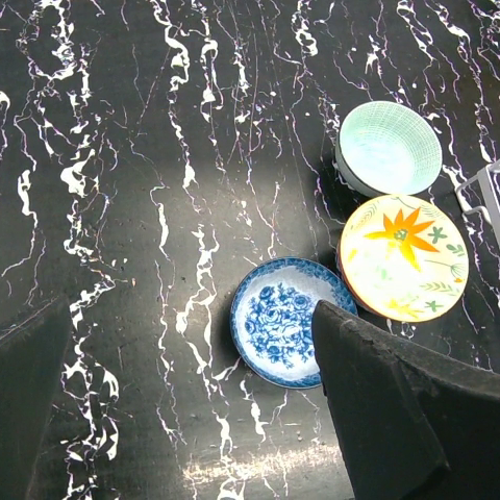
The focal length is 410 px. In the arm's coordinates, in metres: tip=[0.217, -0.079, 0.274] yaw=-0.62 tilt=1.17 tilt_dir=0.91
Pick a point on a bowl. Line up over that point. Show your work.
Bowl: at (388, 153)
Where the gripper would land: (166, 349)
Error right in the image ≈ 0.239 m
Error up in the image ≈ 0.212 m
Image right, in the arm's axes = (cos(yaw), sin(yaw)) = (cos(-0.62), sin(-0.62)) = (0.814, -0.581)
Image up, in the arm's axes = (-sin(yaw), cos(yaw)) = (0.581, 0.814)
Move = error right × image right + error up × image up = 0.239 × (0.814, -0.581) + 0.212 × (0.581, 0.814) = (0.318, 0.034) m
Target = tip + move = (0.217, -0.079) + (0.318, 0.034) = (0.535, -0.045) m
Length of the move = √(0.318² + 0.034²) = 0.320 m
Lined up already (within 0.02 m)? 0.320 ≥ 0.02, so no
